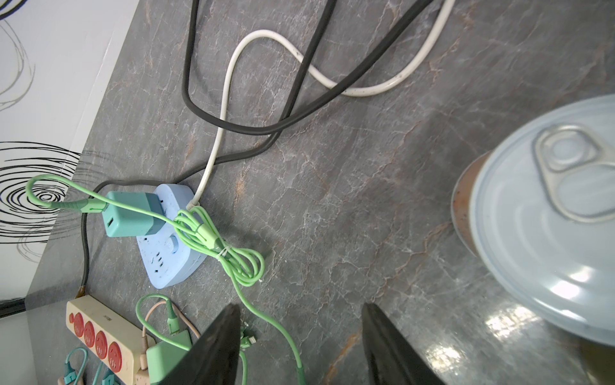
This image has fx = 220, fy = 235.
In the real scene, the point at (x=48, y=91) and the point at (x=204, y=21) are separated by 371 mm, point to point.
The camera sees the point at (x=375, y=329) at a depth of 81 mm.
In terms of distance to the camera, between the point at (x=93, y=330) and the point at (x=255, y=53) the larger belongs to the point at (x=93, y=330).
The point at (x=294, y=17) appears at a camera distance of 203 mm.
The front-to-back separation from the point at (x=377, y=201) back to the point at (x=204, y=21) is 105 mm.
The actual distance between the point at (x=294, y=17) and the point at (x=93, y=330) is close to 500 mm.
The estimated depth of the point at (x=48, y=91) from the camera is 397 mm.
